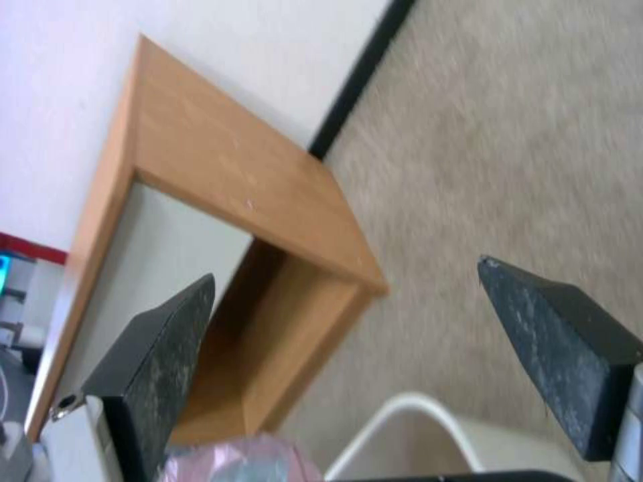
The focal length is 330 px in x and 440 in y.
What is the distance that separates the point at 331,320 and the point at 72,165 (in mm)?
564

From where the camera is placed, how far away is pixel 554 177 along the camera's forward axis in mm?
453

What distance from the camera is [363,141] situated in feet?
2.528

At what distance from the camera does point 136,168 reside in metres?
0.335

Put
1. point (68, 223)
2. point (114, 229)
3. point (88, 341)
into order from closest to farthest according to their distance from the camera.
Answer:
point (114, 229)
point (88, 341)
point (68, 223)

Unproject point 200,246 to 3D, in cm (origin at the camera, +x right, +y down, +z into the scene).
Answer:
(-15.6, 0.3, 42.0)

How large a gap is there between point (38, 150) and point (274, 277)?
49.2 cm

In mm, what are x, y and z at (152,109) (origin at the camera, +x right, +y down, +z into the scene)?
(-222, -131, 424)

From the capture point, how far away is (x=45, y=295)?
0.995 m

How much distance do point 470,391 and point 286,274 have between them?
16.28 inches

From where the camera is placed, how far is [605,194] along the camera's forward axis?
405 mm

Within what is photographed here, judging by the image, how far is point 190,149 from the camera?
0.428 meters

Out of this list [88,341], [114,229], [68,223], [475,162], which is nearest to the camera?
[114,229]

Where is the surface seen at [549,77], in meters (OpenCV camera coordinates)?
(0.345, -0.189, 0.490)

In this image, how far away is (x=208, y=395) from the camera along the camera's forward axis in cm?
69.2

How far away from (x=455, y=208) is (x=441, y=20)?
0.334 metres

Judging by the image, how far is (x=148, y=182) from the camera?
0.346m

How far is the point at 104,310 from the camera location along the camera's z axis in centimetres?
41.2

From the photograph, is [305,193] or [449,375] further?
[305,193]

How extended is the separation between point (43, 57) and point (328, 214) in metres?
0.531

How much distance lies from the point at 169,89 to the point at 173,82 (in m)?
0.035

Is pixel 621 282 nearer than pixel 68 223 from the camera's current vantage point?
Yes

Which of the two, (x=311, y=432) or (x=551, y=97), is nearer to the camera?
(x=551, y=97)
